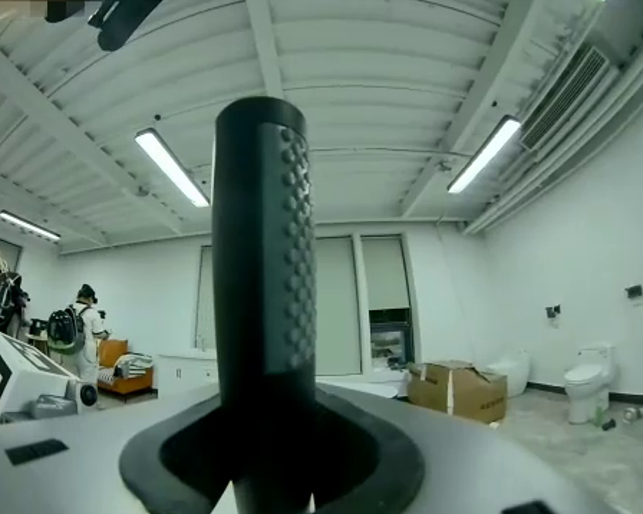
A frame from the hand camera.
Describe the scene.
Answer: A dark, bumpy upright cylinder stands close to the camera in a white room with a beamed ceiling and long lights. A person with a backpack stands on the left near an orange seat. A cardboard box and a white toilet are on the right.
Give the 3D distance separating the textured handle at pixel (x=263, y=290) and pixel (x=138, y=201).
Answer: 3.08 metres
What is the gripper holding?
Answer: Nothing that can be seen.
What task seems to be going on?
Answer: Unclear; no manipulation is visible.
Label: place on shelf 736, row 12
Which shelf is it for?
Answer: Shelf 736
